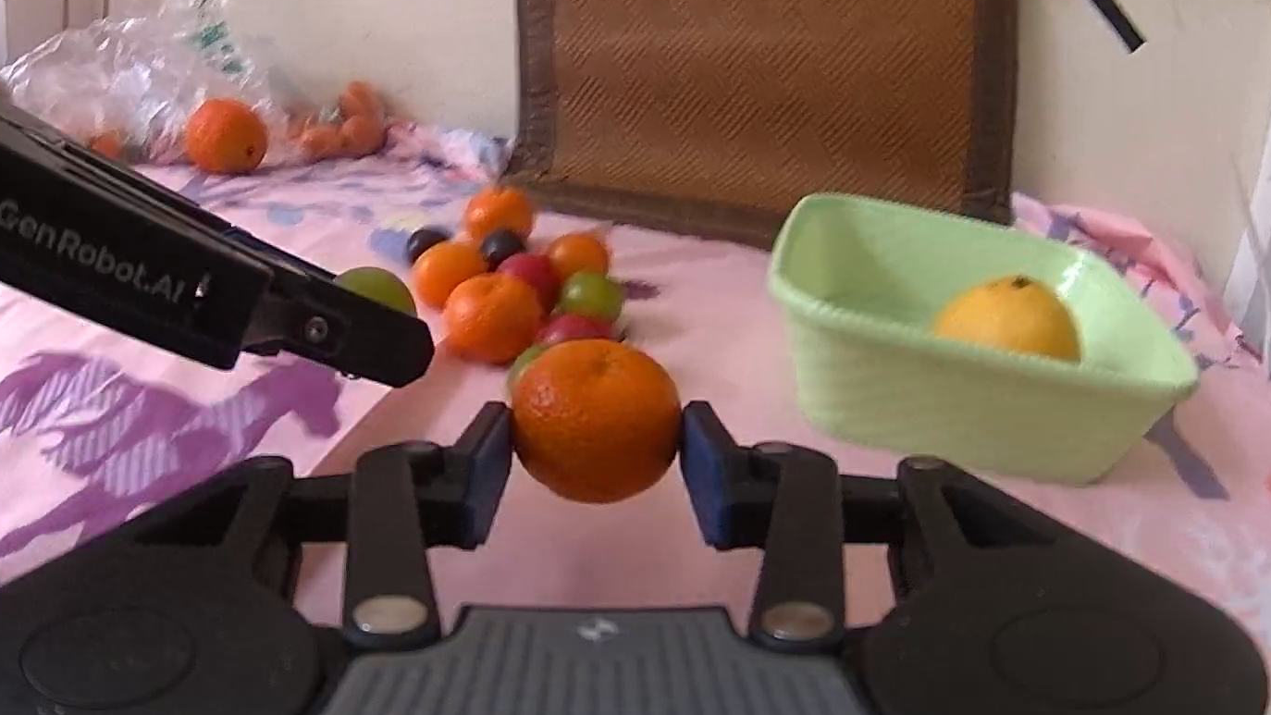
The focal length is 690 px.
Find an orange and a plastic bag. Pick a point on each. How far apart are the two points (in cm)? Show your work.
Orange: at (595, 420), depth ≈ 12.1 cm
Plastic bag: at (146, 59), depth ≈ 52.8 cm
Offset in the image plane ≈ 46.3 cm
Depth offset = 52.8 - 12.1 = 40.7 cm
Total distance = √(offset in the image plane² + depth offset²) = √(46.3² + 40.7²) = 61.6 cm
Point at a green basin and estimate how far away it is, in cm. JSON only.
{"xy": [960, 392], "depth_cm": 19.6}
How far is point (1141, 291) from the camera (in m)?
0.380
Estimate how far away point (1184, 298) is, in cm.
35.5
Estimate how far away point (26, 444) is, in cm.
18.0
